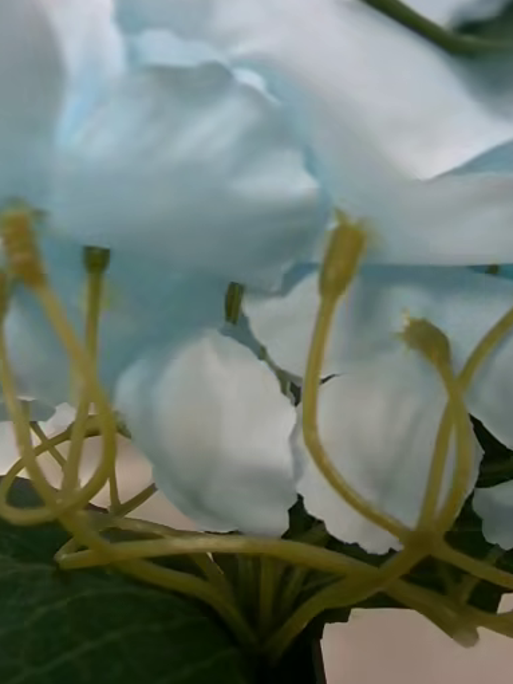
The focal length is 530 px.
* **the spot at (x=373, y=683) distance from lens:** 5.4 inches
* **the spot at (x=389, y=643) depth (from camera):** 5.4 inches
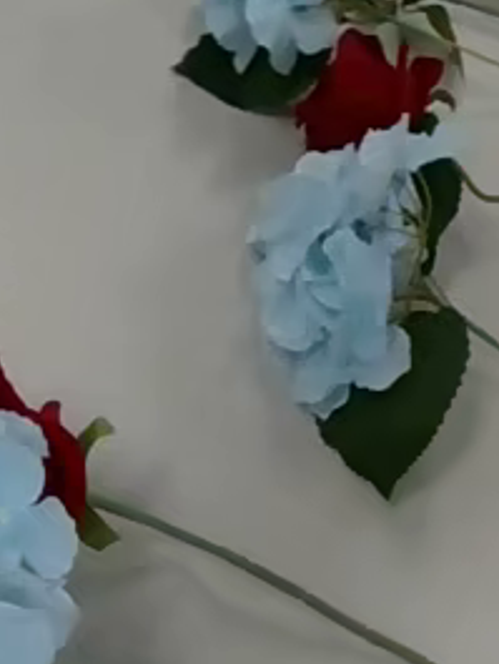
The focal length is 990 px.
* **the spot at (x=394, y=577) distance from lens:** 18.2 inches
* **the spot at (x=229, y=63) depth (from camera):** 24.3 inches
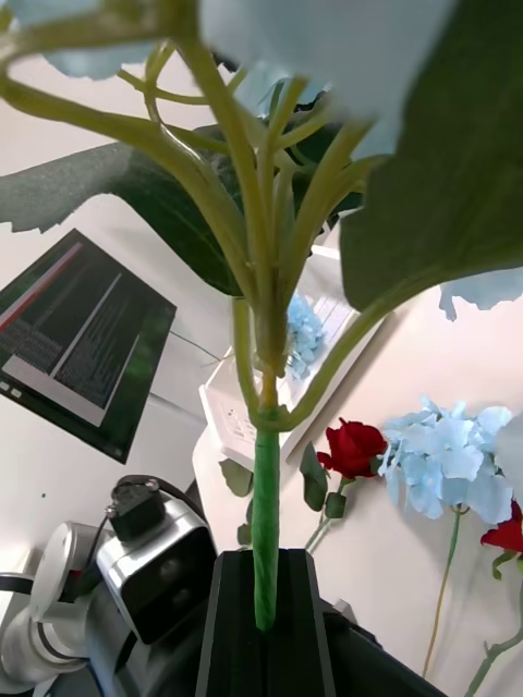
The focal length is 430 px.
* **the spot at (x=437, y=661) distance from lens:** 14.5 inches
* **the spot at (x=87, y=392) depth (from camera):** 57.3 inches
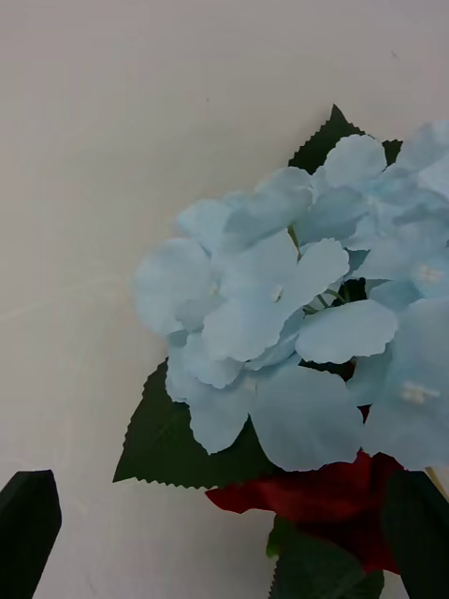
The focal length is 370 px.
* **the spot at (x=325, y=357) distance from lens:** 4.1 inches
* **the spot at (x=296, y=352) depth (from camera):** 4.6 inches
